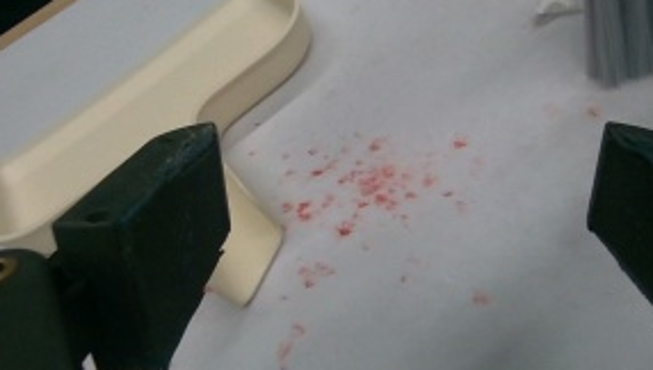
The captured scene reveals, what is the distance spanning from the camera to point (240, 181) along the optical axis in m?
0.20

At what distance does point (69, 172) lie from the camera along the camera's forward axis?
0.26 metres

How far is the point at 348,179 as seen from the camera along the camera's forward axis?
0.18 m

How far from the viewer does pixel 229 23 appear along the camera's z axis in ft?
0.92

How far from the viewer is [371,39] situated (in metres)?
0.23

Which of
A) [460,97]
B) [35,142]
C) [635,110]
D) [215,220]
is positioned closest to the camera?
[215,220]

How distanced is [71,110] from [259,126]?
0.14 metres

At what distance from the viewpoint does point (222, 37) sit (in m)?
0.28

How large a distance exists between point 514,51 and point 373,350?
125 mm

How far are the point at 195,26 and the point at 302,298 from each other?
0.19m

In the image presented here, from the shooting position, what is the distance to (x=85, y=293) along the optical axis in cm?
7.4

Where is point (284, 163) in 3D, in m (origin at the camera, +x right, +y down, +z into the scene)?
(-0.016, -0.009, 0.203)

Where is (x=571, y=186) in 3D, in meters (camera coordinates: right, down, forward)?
(0.076, 0.000, 0.146)

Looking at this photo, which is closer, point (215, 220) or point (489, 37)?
point (215, 220)

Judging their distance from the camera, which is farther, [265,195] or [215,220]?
[265,195]

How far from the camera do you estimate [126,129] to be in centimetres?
26.3

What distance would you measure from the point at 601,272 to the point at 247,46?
19.9 centimetres
